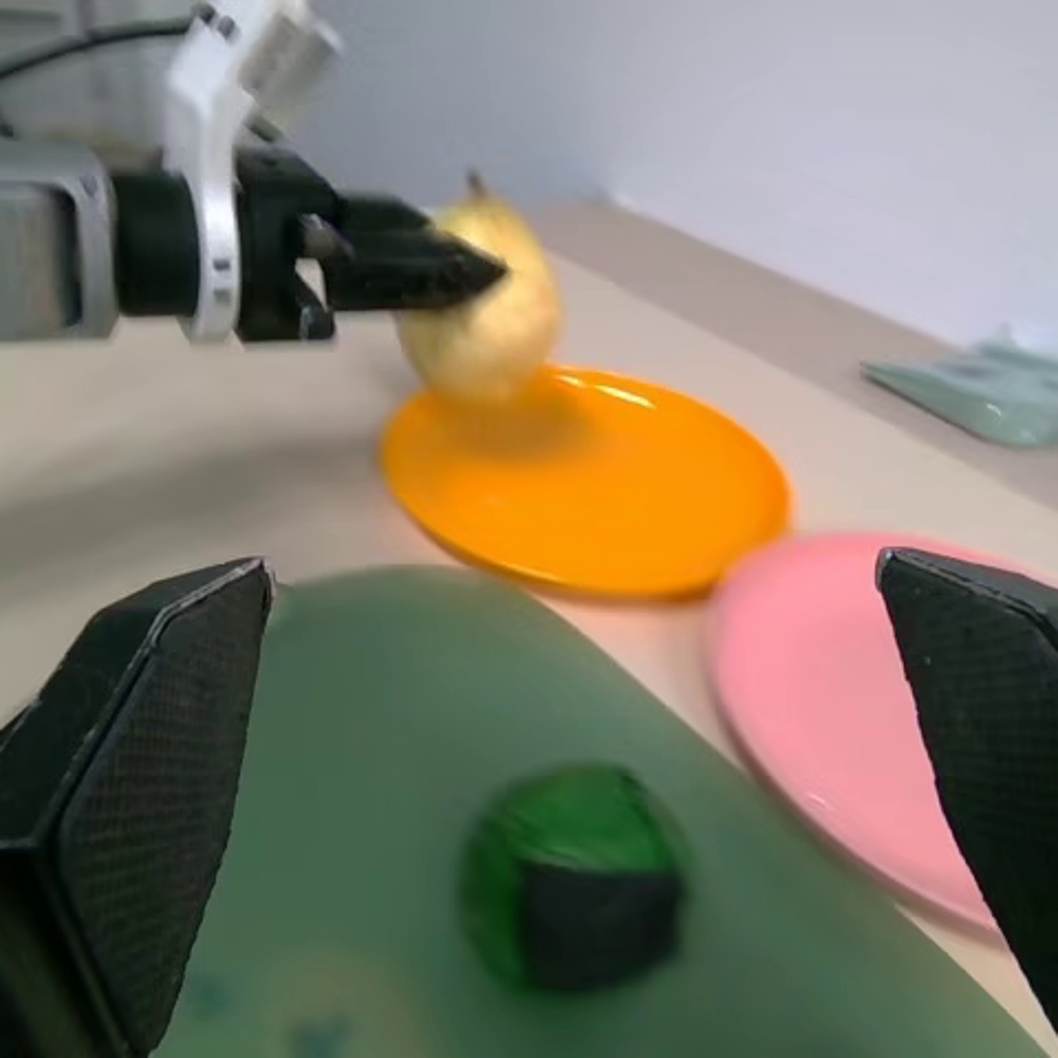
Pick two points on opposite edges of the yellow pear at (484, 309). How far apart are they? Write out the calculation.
Actual span ≈ 8.5 cm
Opposite edges: (450, 398), (521, 217)
Span in the image = √((521 - 450)² + (398 - 217)²) = 194 px
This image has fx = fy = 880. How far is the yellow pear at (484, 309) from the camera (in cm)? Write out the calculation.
Distance = focal length × actual span / span in the image = 880 × 8.5 / 194 = 38.6 cm
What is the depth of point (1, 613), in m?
0.318
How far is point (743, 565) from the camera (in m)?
0.365
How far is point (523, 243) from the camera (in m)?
0.378
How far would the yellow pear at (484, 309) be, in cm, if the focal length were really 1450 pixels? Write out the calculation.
Distance = focal length × actual span / span in the image = 1450 × 8.5 / 194 = 63.5 cm
